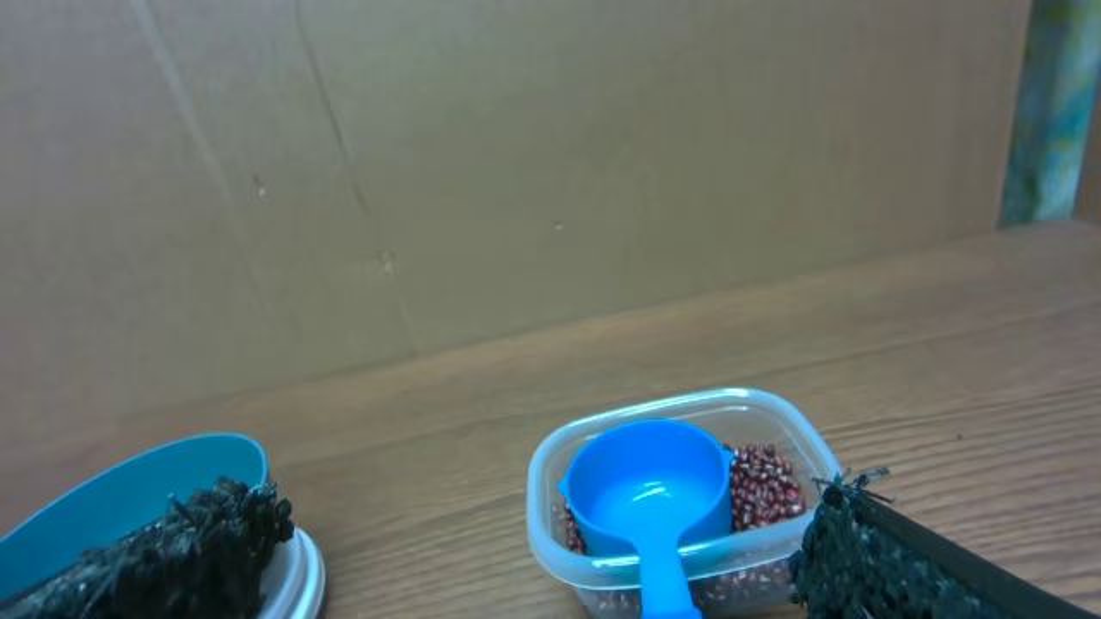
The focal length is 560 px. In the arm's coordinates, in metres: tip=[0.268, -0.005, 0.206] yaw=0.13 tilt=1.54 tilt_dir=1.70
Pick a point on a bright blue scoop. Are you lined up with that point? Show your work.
Bright blue scoop: pixel (644, 487)
Spot straight below the gripper: below the image
Offset right in the image: about 0.019 m
Offset up in the image: about 0.186 m
Image right, in the arm's axes = (cos(yaw), sin(yaw)) = (cos(0.13), sin(0.13)) = (0.992, 0.130)
Image up, in the arm's axes = (-sin(yaw), cos(yaw)) = (-0.130, 0.992)
Move = offset right * image right + offset up * image up = 0.019 * (0.992, 0.130) + 0.186 * (-0.130, 0.992) = (-0.005, 0.187) m
Target = tip + move = (0.268, -0.005) + (-0.005, 0.187) = (0.263, 0.182) m
Length of the move = sqrt((-0.005)^2 + 0.187^2) = 0.187 m
Lined up (within 0.02 m)? 0.187 >= 0.02, so no
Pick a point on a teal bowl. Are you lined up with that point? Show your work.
Teal bowl: pixel (121, 499)
Spot straight below the gripper: below the image
Offset right in the image: about -0.324 m
Offset up in the image: about 0.204 m
Image right, in the arm's axes = (cos(yaw), sin(yaw)) = (cos(0.13), sin(0.13)) = (0.992, 0.130)
Image up, in the arm's axes = (-sin(yaw), cos(yaw)) = (-0.130, 0.992)
Move = offset right * image right + offset up * image up = -0.324 * (0.992, 0.130) + 0.204 * (-0.130, 0.992) = (-0.348, 0.160) m
Target = tip + move = (0.268, -0.005) + (-0.348, 0.160) = (-0.080, 0.155) m
Length of the move = sqrt((-0.348)^2 + 0.160^2) = 0.383 m
Lined up (within 0.02 m)? 0.383 >= 0.02, so no
